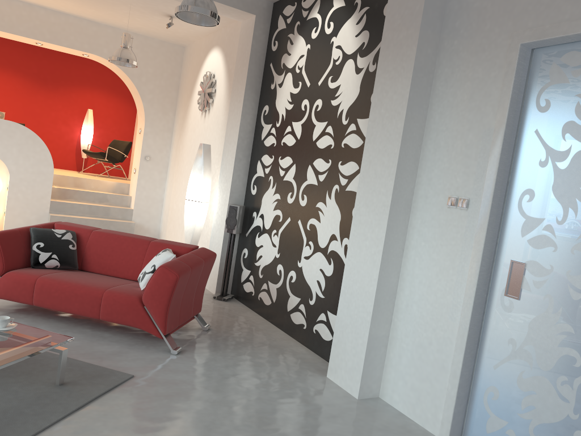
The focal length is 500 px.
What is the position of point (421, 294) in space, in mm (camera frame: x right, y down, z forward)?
(899, 528, 3457)

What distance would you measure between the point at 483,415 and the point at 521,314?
2.22 feet

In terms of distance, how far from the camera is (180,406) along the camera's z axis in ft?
10.2

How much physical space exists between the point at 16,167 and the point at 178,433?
20.9ft

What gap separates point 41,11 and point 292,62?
15.2 feet

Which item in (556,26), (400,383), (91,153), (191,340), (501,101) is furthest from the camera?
(91,153)

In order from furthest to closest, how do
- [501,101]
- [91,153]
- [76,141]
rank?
[76,141] → [91,153] → [501,101]

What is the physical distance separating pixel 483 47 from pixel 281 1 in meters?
3.14

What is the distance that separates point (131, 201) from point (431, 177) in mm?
6517

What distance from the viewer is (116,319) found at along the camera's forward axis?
396 centimetres

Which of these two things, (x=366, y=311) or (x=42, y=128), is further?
(x=42, y=128)

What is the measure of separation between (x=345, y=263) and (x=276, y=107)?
236cm

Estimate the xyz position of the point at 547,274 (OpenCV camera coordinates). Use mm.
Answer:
(1425, 313, 2792)

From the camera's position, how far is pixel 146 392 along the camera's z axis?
322 centimetres

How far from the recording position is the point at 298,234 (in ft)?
16.1

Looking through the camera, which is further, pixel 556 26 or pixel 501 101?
pixel 501 101

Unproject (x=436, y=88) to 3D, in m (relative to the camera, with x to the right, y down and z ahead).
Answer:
(1.02, -0.90, 3.52)

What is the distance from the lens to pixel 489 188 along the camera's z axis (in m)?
3.04

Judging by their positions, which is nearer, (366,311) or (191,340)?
(366,311)

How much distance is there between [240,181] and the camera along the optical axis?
19.6 feet

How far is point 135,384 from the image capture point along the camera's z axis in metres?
3.30

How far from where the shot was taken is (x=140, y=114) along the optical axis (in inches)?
345

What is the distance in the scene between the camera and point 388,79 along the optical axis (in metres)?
3.67
